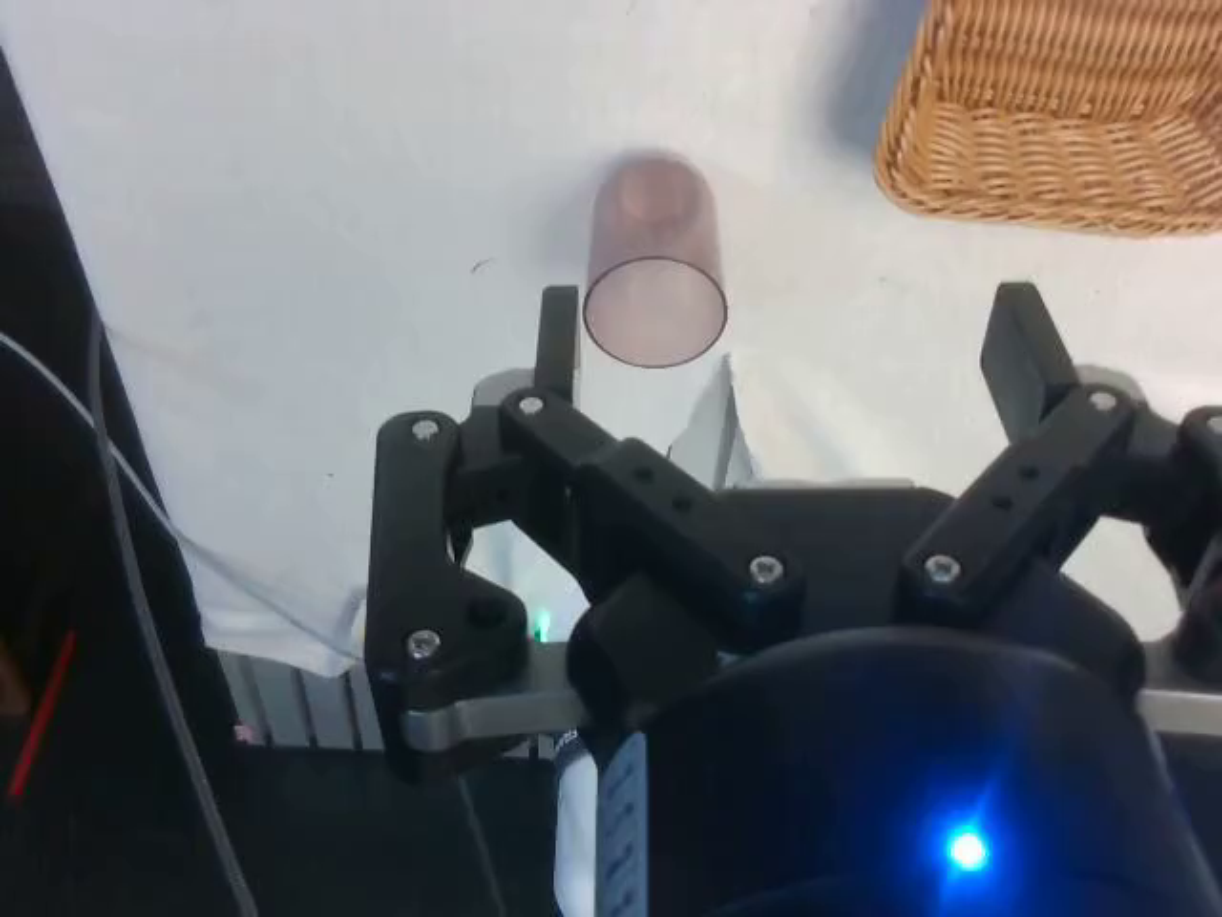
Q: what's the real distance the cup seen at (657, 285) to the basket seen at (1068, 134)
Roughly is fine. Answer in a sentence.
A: The real-world distance between the cup seen at (657, 285) and the basket seen at (1068, 134) is approximately 8 inches.
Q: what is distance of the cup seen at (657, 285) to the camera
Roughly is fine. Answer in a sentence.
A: By my estimate, the cup seen at (657, 285) is 21 inches from the camera.
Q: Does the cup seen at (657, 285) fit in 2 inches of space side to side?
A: no
